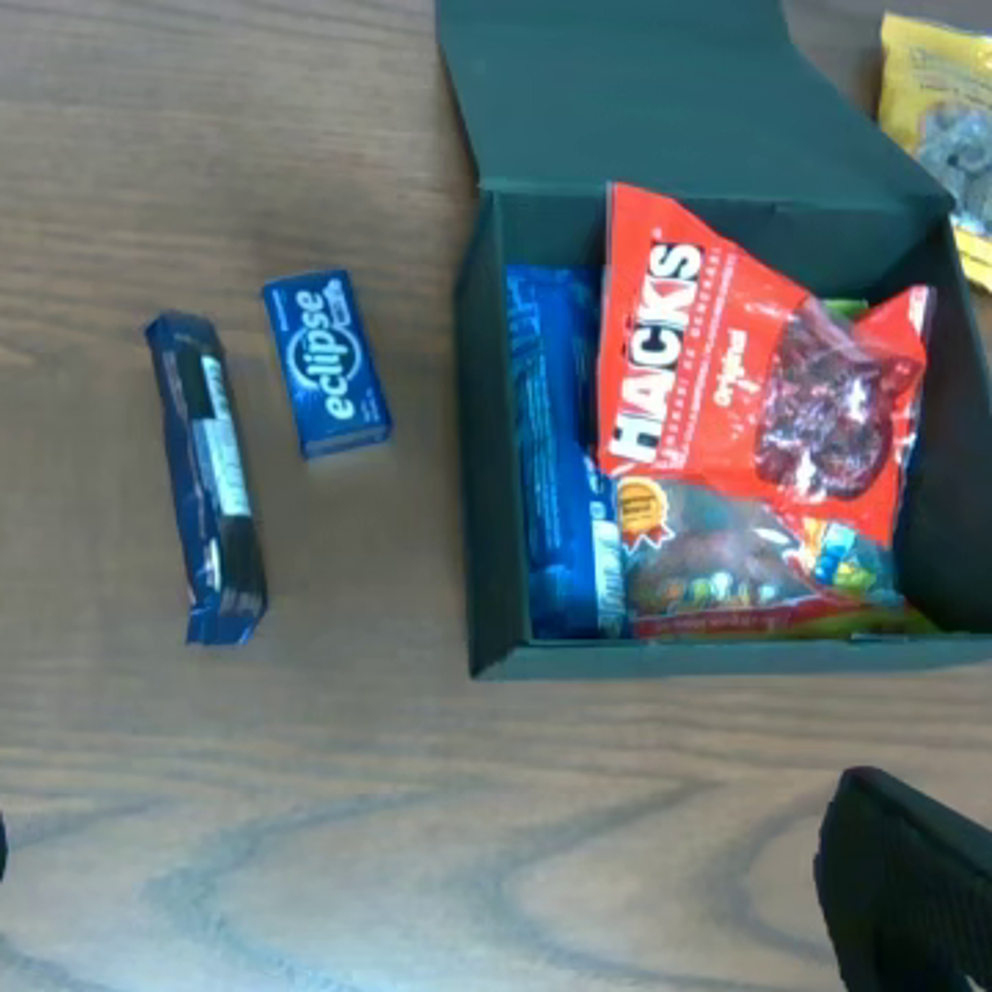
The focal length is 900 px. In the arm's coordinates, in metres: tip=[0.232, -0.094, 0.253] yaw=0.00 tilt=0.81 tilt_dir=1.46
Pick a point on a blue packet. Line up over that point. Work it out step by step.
Blue packet: pixel (210, 491)
Spot straight below the gripper: (313, 815)
Gap right in the picture ≈ -0.046 m
Gap up in the picture ≈ 0.119 m
Picture right, in the arm's axes = (cos(yaw), sin(yaw)) = (cos(0.00), sin(0.00)) = (1.000, 0.000)
Picture up, in the arm's axes = (-sin(yaw), cos(yaw)) = (0.000, 1.000)
Move = gap right × picture right + gap up × picture up = -0.046 × (1.000, 0.000) + 0.119 × (0.000, 1.000) = (-0.046, 0.119) m
New position = tip + move = (0.232, -0.094) + (-0.046, 0.119) = (0.186, 0.025) m
Length of the move = √((-0.046)² + 0.119²) = 0.128 m
Lined up to begin with (within 0.02 m)? 0.128 ≥ 0.02, so no
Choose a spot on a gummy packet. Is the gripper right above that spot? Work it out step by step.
Gummy packet: pixel (756, 395)
Spot straight below the gripper: (313, 815)
Gap right in the picture ≈ 0.161 m
Gap up in the picture ≈ 0.156 m
Picture right, in the arm's axes = (cos(yaw), sin(yaw)) = (cos(0.00), sin(0.00)) = (1.000, 0.000)
Picture up, in the arm's axes = (-sin(yaw), cos(yaw)) = (0.000, 1.000)
Move = gap right × picture right + gap up × picture up = 0.161 × (1.000, 0.000) + 0.156 × (0.000, 1.000) = (0.161, 0.156) m
New position = tip + move = (0.232, -0.094) + (0.161, 0.156) = (0.393, 0.062) m
Length of the move = √(0.161² + 0.156²) = 0.224 m
Lined up (within 0.02 m)? 0.224 ≥ 0.02, so no
